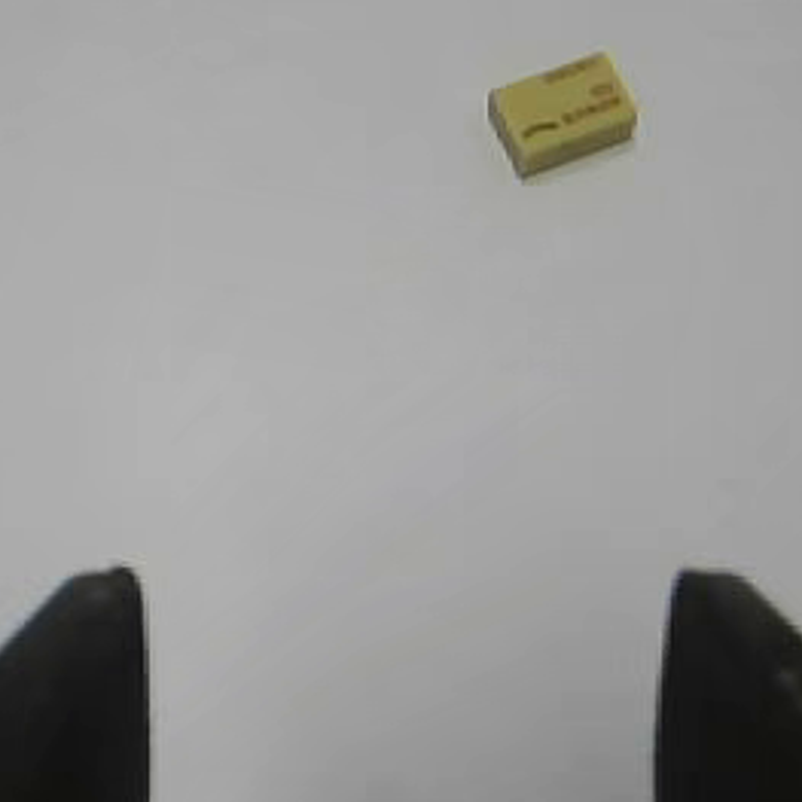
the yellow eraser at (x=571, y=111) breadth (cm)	2.2
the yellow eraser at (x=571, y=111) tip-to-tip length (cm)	3.4
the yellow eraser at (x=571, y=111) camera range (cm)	37.1
